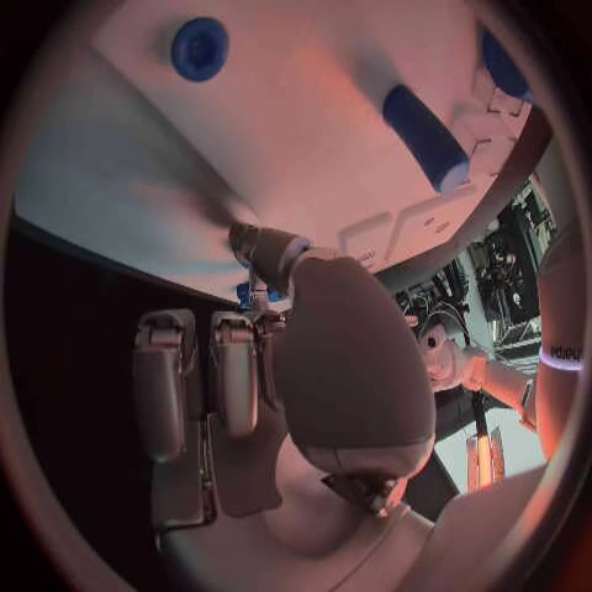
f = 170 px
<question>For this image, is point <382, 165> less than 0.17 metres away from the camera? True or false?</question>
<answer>true</answer>
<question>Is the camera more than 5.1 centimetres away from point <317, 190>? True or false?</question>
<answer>true</answer>
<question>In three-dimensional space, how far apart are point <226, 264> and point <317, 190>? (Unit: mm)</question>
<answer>100 millimetres</answer>
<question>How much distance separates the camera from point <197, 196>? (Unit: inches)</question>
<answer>Its depth is about 3.3 inches.</answer>
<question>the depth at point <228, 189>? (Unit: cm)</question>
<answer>That's 8.6 centimetres.</answer>
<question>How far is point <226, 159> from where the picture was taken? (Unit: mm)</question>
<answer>About 68 millimetres from the camera.</answer>
